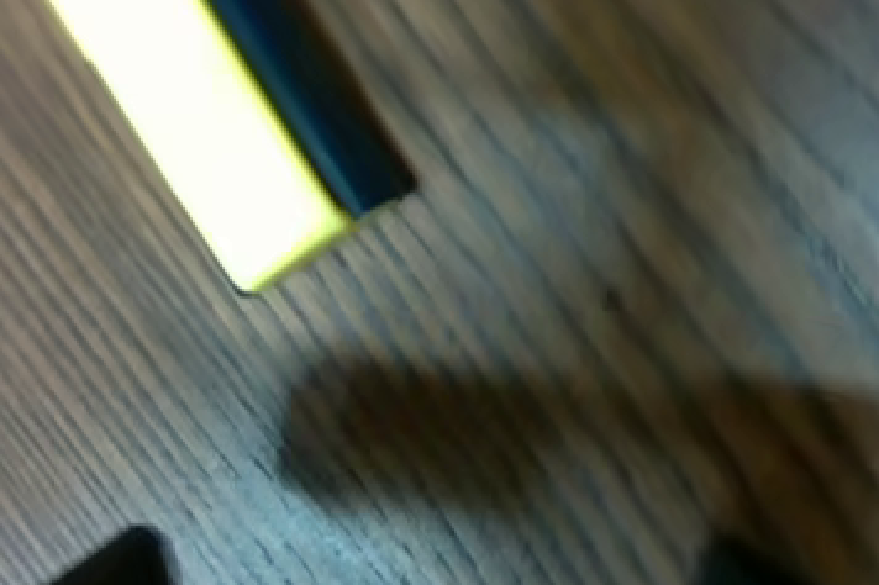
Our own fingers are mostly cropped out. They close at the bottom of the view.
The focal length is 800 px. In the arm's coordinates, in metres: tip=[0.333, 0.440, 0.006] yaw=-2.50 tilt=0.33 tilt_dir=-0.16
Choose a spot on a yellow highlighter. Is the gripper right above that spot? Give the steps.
Yellow highlighter: at (183, 13)
Where the gripper would land: (462, 524)
Error right in the image ≈ -0.035 m
Error up in the image ≈ 0.065 m
Image right, in the arm's axes = (cos(yaw), sin(yaw)) = (cos(-2.50), sin(-2.50)) = (-0.801, -0.598)
Image up, in the arm's axes = (-sin(yaw), cos(yaw)) = (0.598, -0.801)
Move = error right × image right + error up × image up = -0.035 × (-0.801, -0.598) + 0.065 × (0.598, -0.801) = (0.067, -0.031) m
Target = tip + move = (0.333, 0.440) + (0.067, -0.031) = (0.400, 0.409) m
Length of the move = √(0.067² + (-0.031)²) = 0.074 m
Lined up (within 0.02 m)? 0.074 ≥ 0.02, so no
